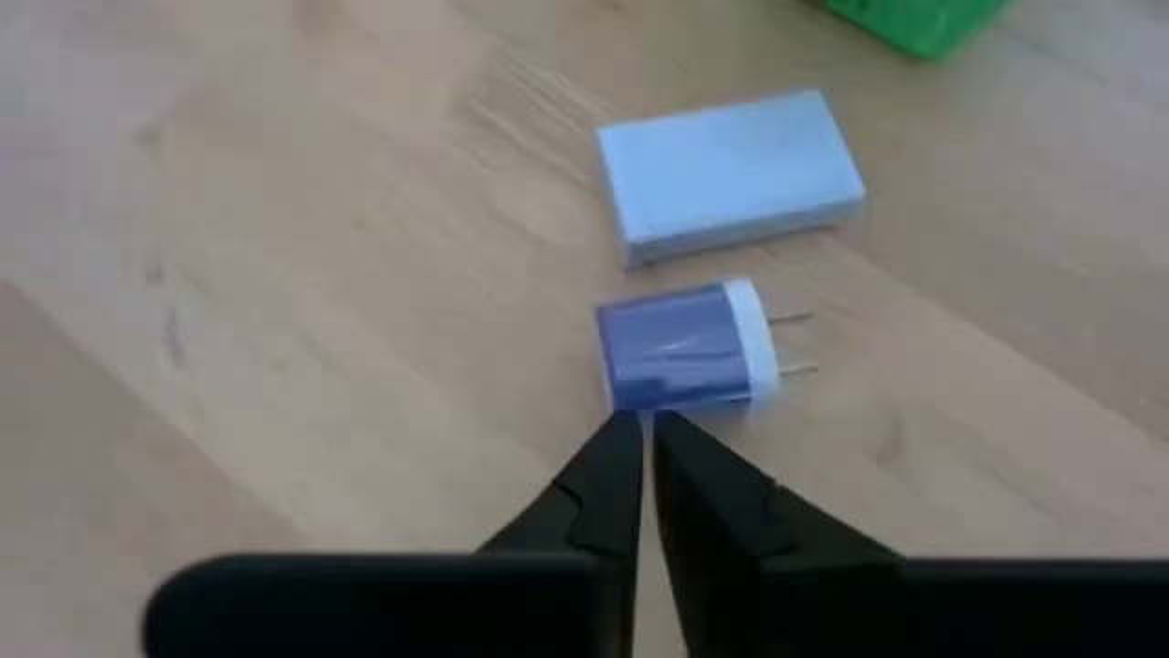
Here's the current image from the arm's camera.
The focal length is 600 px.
Operator: Toward the small blue plug adapter, does the white block located at <733, 174> need to move up or down in the image?
(a) down (b) up
Robot: a
Operator: At a 5 cm opening, is the small blue plug adapter too wide for the gripper fingers?
(a) No (b) Yes
Robot: a
